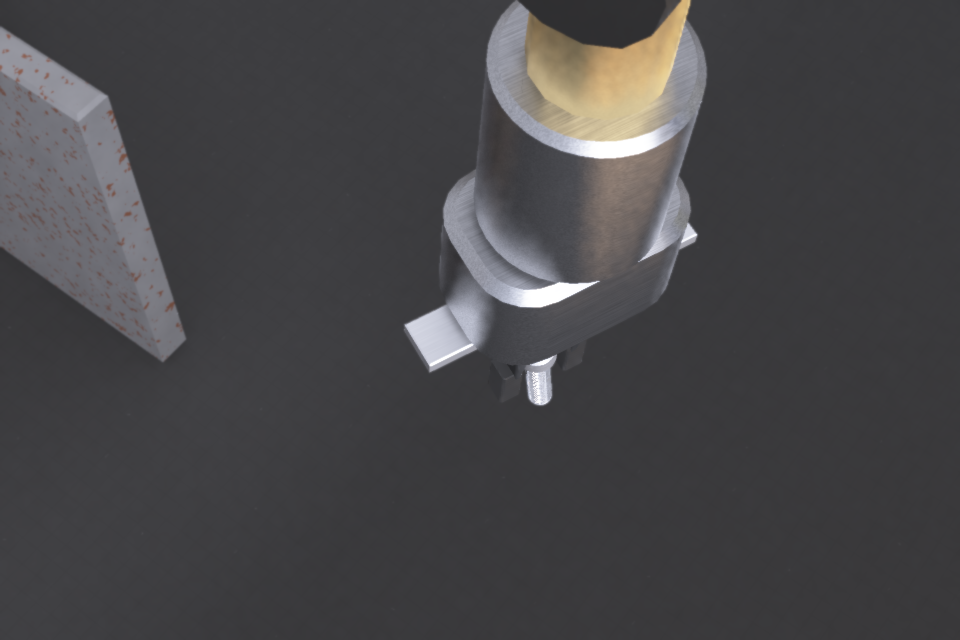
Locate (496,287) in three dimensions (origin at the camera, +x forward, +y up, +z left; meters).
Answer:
(0.504, 0.010, -0.005)

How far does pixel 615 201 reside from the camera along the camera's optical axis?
458 millimetres

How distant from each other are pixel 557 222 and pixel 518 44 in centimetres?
5.4

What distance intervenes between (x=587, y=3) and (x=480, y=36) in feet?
5.102

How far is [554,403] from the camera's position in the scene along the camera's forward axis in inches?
64.87

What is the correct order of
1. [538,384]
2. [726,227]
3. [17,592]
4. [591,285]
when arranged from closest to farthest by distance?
[591,285]
[538,384]
[17,592]
[726,227]

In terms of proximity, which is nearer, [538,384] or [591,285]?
[591,285]

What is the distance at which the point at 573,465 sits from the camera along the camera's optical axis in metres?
1.610

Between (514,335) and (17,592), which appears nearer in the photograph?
(514,335)

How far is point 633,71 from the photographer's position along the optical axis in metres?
0.420

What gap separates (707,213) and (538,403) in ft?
3.771

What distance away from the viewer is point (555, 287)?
0.504 m

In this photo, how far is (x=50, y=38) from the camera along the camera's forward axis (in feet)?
6.301

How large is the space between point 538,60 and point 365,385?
4.085 feet

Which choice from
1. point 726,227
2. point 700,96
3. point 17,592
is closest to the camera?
point 700,96

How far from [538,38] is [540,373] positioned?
0.721 ft

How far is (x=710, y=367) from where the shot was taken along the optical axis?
1668 mm

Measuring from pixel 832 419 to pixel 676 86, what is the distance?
1.238 meters

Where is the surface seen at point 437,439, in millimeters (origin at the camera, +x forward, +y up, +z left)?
(1628, -120, 43)

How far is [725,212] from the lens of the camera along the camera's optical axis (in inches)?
69.75

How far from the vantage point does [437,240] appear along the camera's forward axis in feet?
5.765

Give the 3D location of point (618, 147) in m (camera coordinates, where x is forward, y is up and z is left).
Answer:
(0.435, 0.046, -0.037)

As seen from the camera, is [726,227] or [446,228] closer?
[446,228]
